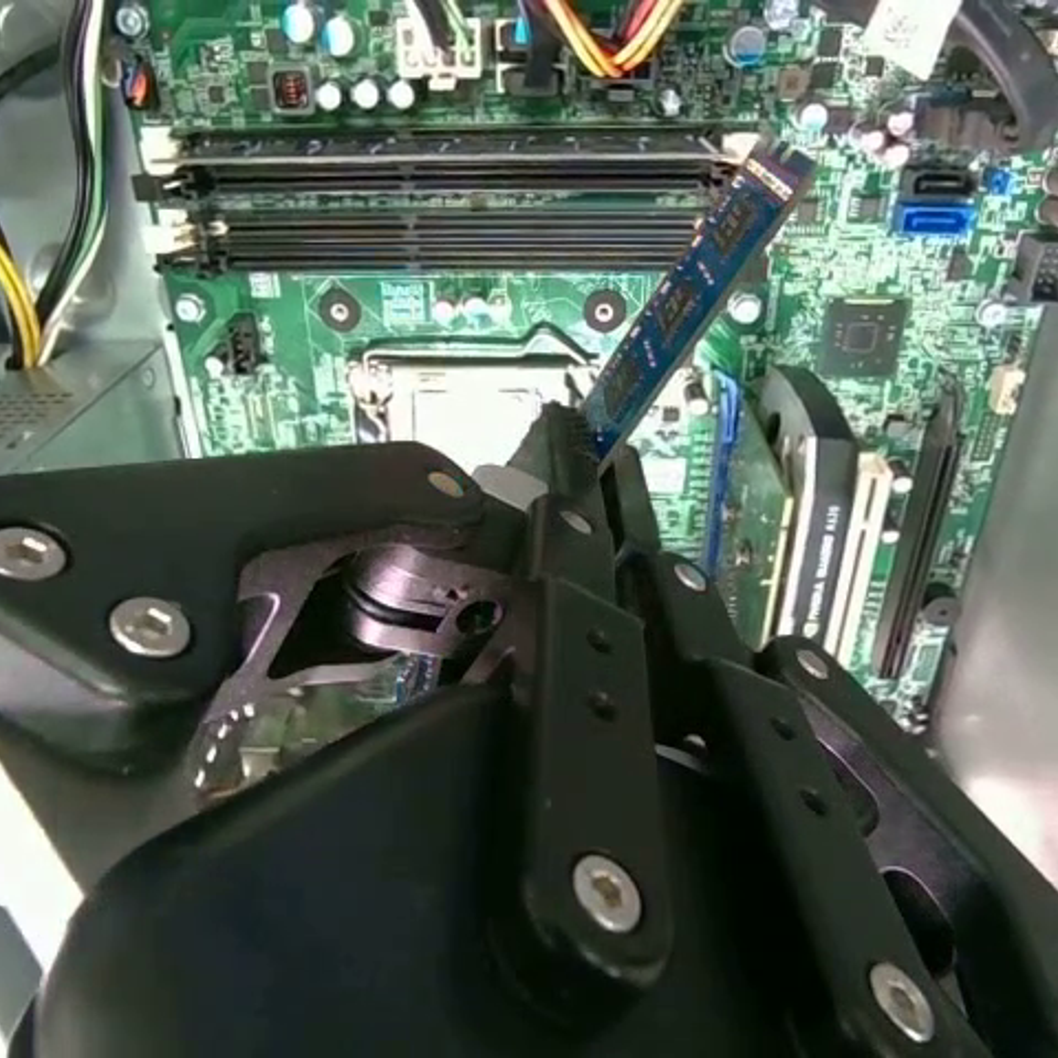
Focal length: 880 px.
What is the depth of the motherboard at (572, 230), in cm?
23.3
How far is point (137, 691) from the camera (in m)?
0.07
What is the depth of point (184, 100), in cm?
22.2
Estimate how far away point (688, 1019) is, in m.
0.07
